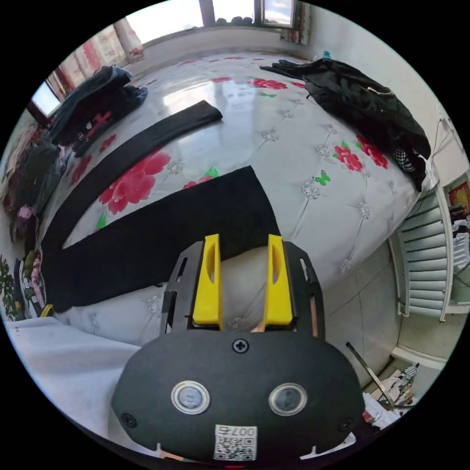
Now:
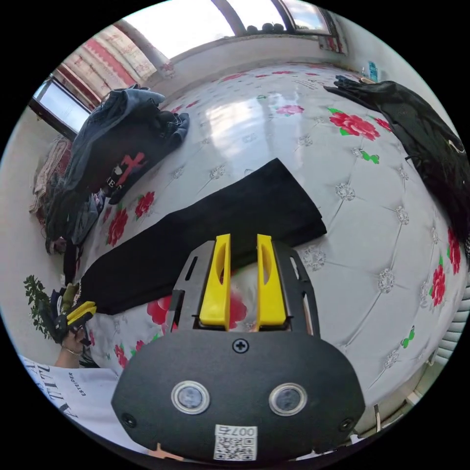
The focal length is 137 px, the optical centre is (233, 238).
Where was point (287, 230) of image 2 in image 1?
[198, 122]
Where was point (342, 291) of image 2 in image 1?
[233, 140]
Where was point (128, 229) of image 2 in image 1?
[91, 164]
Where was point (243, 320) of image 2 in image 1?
[168, 165]
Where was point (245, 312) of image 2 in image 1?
[170, 160]
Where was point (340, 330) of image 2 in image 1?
[236, 157]
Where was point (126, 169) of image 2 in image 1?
[95, 124]
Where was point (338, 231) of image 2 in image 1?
[230, 119]
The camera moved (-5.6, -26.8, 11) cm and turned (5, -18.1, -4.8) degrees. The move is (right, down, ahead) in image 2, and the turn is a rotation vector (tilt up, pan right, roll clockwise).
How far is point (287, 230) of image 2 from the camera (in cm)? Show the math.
Same point in image 1: (198, 122)
Lens distortion: too large to triangulate
Depth ≈ 20.1 cm
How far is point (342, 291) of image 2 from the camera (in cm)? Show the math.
Same point in image 1: (233, 140)
Lens distortion: too large to triangulate
Depth ≈ 15.2 cm
